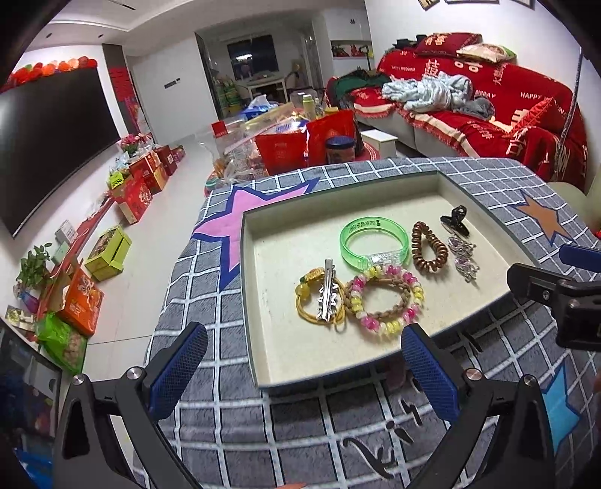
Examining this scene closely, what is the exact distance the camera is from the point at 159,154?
2.09 metres

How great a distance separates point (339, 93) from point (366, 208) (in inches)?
101.05

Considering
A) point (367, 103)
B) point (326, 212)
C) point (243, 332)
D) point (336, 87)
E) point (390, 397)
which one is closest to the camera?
point (390, 397)

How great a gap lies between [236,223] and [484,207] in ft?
1.12

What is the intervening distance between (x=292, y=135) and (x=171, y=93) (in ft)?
14.54

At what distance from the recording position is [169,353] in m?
0.07

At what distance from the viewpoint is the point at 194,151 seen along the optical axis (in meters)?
2.88

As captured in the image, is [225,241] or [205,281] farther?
[225,241]

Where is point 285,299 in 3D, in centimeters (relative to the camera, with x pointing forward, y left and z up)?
(21.9, 1.7, -4.0)

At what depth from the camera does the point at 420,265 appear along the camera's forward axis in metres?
0.21

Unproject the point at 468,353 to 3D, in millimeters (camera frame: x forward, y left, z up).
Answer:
(147, -139, -81)

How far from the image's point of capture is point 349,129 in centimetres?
71.7

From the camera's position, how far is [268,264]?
0.26m

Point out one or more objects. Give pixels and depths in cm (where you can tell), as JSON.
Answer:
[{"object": "silver hair clip", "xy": [329, 292], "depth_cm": 20.6}, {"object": "yellow cord bracelet", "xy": [306, 297]}]

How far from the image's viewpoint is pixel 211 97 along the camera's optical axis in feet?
11.25

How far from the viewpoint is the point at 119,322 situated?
0.92 meters

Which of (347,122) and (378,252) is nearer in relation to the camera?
(378,252)

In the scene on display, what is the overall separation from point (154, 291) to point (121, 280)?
1.317ft
